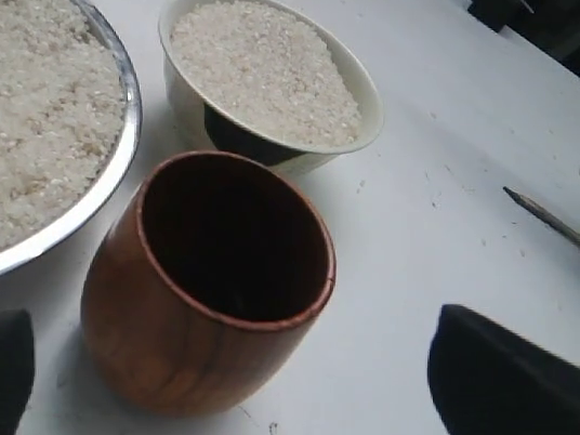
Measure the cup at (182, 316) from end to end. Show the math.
Real size ≈ 8.9 cm
Endpoints: (125, 398), (280, 178)
Size in the image = sqrt((280 - 125)^2 + (398 - 178)^2) = 269 px
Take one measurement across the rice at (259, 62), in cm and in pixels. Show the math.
Real size ≈ 10.7 cm
Endpoints: (185, 16), (358, 125)
Size in the image = sqrt((358 - 185)^2 + (125 - 16)^2) = 204 px
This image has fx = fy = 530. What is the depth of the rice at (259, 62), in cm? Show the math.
Distance from the camera = focal length * real size / size in the image = 530 * 10.7 / 204 = 27.8 cm
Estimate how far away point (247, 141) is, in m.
0.24
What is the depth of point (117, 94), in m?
0.24
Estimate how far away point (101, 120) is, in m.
0.23
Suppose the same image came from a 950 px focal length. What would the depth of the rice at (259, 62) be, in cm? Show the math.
Distance from the camera = focal length * real size / size in the image = 950 * 10.7 / 204 = 49.8 cm
